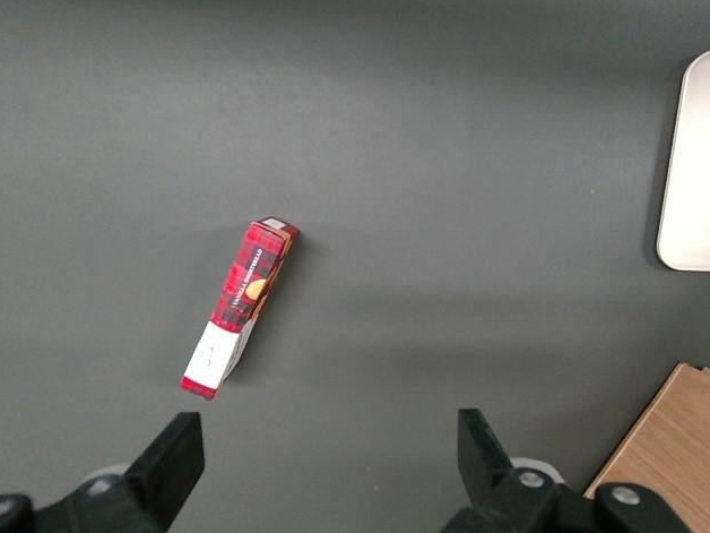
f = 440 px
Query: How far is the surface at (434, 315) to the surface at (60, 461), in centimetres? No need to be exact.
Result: Around 56 centimetres.
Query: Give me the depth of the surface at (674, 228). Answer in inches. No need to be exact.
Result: Close to 22 inches.
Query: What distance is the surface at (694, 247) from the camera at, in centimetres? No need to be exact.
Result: Approximately 57 centimetres.
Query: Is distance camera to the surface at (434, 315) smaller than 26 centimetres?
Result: no
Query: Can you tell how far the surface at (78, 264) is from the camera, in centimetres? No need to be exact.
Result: Its depth is about 57 centimetres.
